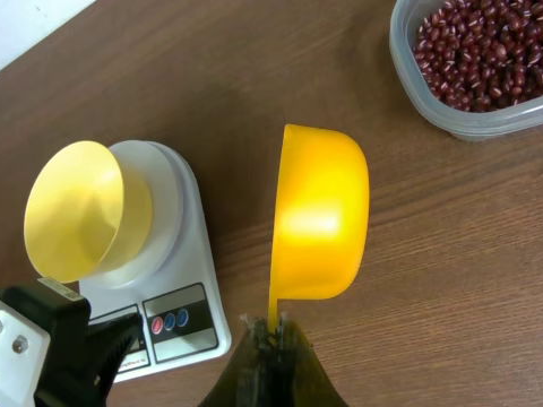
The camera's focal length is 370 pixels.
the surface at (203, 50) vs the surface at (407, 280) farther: the surface at (203, 50)
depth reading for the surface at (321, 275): 3.8 in
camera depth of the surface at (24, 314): 7.6 in
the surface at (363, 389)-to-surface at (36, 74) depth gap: 10.7 in
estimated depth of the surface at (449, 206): 10.3 in
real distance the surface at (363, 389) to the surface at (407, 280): 3.3 in
